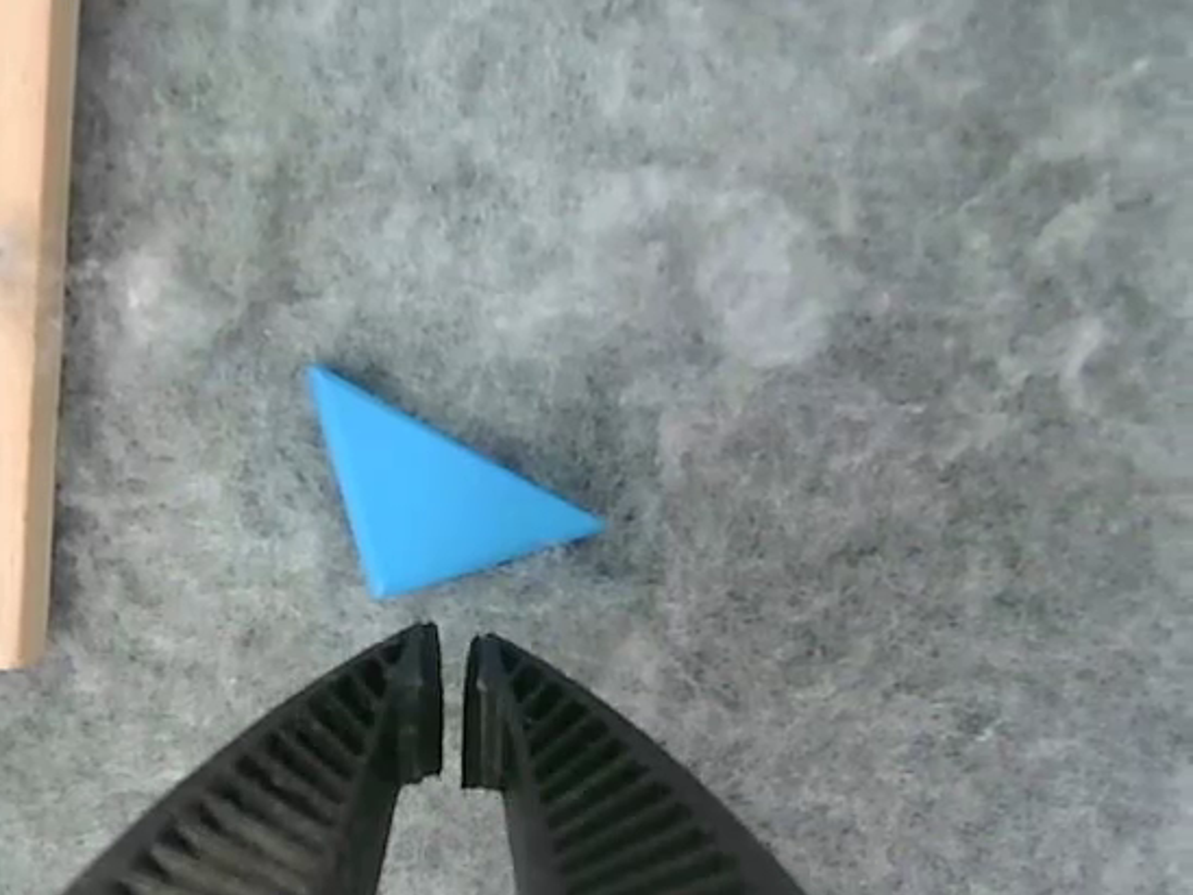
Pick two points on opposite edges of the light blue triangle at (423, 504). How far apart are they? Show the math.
Actual size ≈ 2.4 cm
Edge pixels: (374, 595), (457, 443)
Size in the image = √((457 - 374)² + (595 - 443)²) = 173 px
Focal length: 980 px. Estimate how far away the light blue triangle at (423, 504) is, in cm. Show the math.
Distance = focal length · actual size / size in the image = 980 · 2.4 / 173 = 13.6 cm
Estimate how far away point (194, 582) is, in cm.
14.6
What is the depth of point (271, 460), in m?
0.14
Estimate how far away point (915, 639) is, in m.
0.15
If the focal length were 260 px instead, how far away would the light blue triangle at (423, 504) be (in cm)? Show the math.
Distance = focal length · actual size / size in the image = 260 · 2.4 / 173 = 3.6 cm
